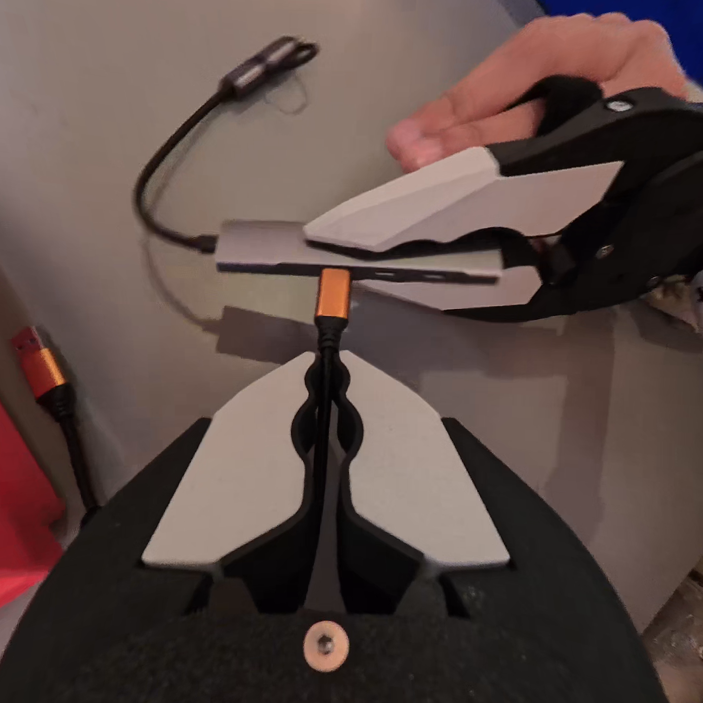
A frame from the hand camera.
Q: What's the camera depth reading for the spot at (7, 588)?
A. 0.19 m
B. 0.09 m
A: B
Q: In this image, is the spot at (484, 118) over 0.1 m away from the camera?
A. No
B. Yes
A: B
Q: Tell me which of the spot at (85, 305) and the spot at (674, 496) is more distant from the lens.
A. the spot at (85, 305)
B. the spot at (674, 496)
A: B
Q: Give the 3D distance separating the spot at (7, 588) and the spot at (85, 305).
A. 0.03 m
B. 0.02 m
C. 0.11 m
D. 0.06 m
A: C
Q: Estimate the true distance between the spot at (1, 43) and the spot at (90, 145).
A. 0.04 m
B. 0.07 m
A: B
